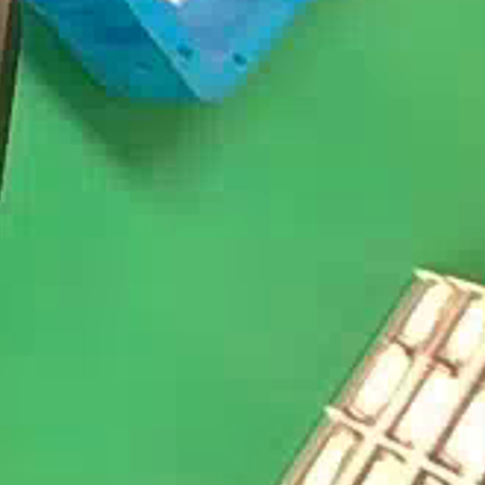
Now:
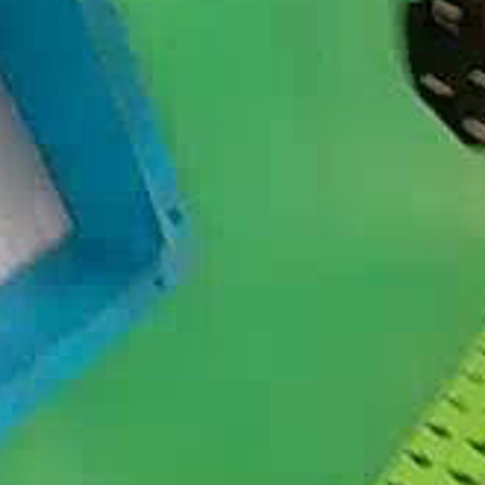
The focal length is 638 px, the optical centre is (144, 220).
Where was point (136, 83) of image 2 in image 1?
out of view
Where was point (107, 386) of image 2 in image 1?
[351, 29]
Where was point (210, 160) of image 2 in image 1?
out of view
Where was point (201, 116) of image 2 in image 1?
out of view
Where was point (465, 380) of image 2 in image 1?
out of view
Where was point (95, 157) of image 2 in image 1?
out of view
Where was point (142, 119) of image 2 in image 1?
out of view
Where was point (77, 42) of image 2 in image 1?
out of view
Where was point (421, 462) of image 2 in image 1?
out of view
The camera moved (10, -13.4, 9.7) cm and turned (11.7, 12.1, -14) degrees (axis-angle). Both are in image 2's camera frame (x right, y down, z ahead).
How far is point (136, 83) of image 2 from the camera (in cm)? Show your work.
Match in image 1: out of view, so can't triangulate
Depth by eye ≈ 30.6 cm
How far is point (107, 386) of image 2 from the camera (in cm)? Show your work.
Match in image 1: (351, 29)
Lens distortion: small
Corrected for the turn = (351, 29) rotated by (-11.7, -12.1, 14) degrees = (228, 205)
Shift in y = 205 - 386 = -181 px
Pixels from centre = 205 - 220 = -15 px
Depth = (focal length × move down - pixels from centre × move ahead) / shift = (638 × (-13.4) - (-15) × 9.7) / (-181) = (-8549.2 - (-145.5)) / (-181) = -8403.7 / (-181) = 46.4 cm
